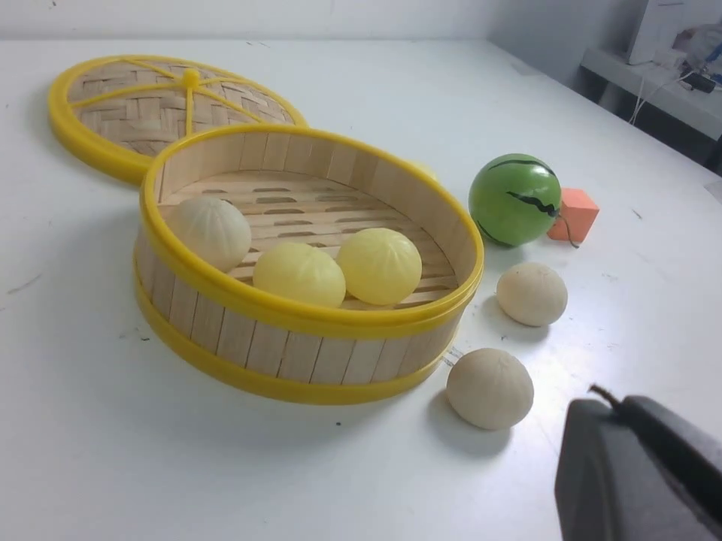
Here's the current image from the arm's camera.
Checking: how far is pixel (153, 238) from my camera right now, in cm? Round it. It's about 38 centimetres away.
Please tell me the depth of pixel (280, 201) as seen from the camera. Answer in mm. Around 503 millimetres.
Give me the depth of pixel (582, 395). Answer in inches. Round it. It's 18 inches away.
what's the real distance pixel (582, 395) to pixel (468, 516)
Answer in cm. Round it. Roughly 15 centimetres.
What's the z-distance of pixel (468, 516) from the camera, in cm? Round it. Looks like 35 centimetres.
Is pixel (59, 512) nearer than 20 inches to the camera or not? yep
